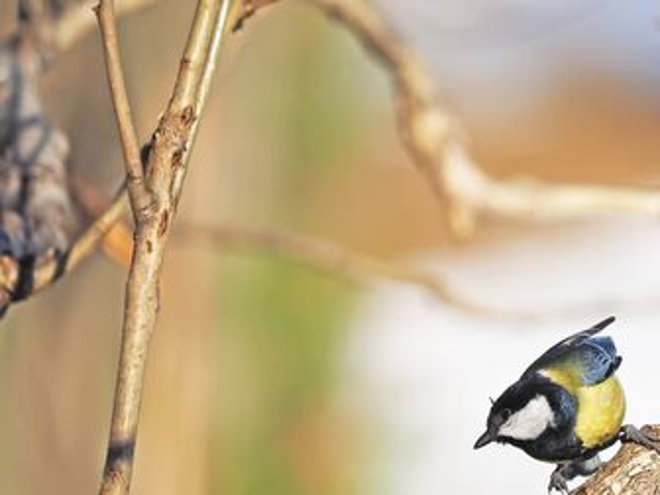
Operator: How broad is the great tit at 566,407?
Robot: 0.056 meters.
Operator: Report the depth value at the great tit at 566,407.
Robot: 0.909 meters.
